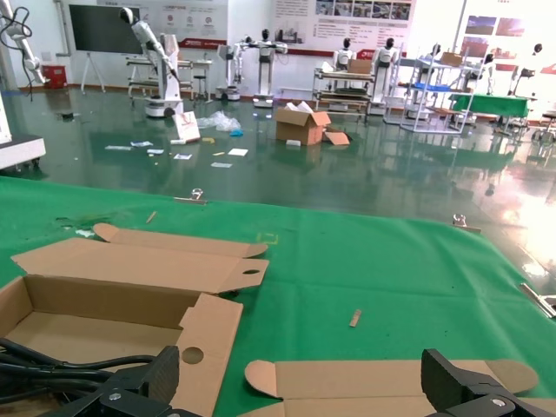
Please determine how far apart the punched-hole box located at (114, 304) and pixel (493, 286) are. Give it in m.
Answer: Approximately 0.54 m.
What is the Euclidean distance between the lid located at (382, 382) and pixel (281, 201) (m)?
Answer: Approximately 2.29 m.
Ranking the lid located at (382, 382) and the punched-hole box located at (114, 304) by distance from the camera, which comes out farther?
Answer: The punched-hole box.
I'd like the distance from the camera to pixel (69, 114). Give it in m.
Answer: Approximately 4.34 m.
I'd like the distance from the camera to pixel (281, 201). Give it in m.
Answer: Approximately 2.62 m.
